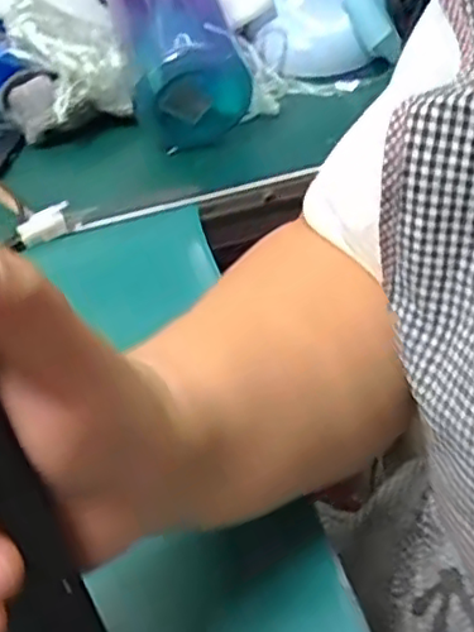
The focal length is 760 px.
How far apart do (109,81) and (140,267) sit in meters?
0.163

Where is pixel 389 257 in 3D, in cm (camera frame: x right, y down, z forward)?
(5.8, -2.2, 29.0)

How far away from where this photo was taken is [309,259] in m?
0.339

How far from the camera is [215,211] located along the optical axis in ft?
1.729

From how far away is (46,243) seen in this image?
1.614 feet

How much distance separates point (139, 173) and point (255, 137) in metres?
0.098

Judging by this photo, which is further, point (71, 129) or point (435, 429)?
point (71, 129)

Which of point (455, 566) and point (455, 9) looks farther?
point (455, 566)

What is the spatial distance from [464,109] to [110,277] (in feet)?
1.032

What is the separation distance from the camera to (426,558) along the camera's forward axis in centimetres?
39.0

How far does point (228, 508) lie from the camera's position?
0.275m

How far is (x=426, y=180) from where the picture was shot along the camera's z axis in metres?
0.263

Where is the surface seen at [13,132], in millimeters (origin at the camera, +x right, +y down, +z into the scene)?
(-179, -147, 590)

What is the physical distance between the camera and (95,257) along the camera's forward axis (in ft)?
1.662

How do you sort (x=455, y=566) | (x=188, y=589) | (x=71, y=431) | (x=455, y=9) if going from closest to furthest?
(x=71, y=431), (x=455, y=9), (x=188, y=589), (x=455, y=566)

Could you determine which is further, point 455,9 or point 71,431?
point 455,9

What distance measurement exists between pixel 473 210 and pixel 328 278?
8.2 centimetres

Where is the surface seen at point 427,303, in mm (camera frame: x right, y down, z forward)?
(71, -5, 290)

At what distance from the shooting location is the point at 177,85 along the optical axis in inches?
20.02

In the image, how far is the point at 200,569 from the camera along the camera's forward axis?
12.67 inches

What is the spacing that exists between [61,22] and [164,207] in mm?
184

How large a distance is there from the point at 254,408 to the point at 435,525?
16.2 cm

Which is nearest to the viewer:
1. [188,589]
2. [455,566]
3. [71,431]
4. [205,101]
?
[71,431]
